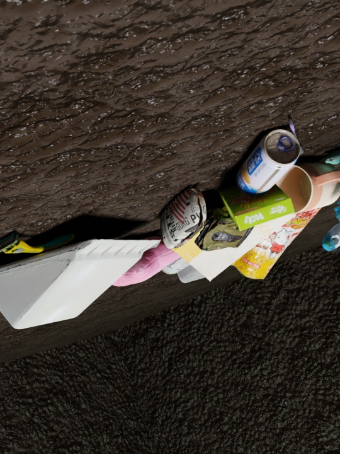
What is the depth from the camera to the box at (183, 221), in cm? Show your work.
Edge pixels: (162, 236), (204, 199)
Physical size across the line of sight ≈ 8.9 cm
Size in pixels = √((204 − 162)² + (236 − 199)²) = 56 px
Focal length ≈ 580 px
Depth = focal length × physical size / size in pixels = 580 × 8.9 / 56 = 92.2 cm
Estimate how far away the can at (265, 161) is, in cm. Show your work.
Edge pixels: (292, 133), (246, 192)
Physical size across the line of sight ≈ 10.4 cm
Size in pixels = √((292 − 246)² + (192 − 133)²) = 75 px
Depth = focal length × physical size / size in pixels = 580 × 10.4 / 75 = 80.4 cm
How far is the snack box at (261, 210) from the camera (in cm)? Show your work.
Edge pixels: (227, 212), (284, 192)
Physical size across the line of sight ≈ 9.2 cm
Size in pixels = √((284 − 227)² + (212 − 192)²) = 60 px
Depth = focal length × physical size / size in pixels = 580 × 9.2 / 60 = 88.9 cm
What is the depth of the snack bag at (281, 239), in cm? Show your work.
Edge pixels: (240, 273), (319, 209)
Physical size across the line of sight ≈ 20.0 cm
Size in pixels = √((319 − 240)² + (273 − 209)²) = 102 px
Depth = focal length × physical size / size in pixels = 580 × 20.0 / 102 = 113.7 cm
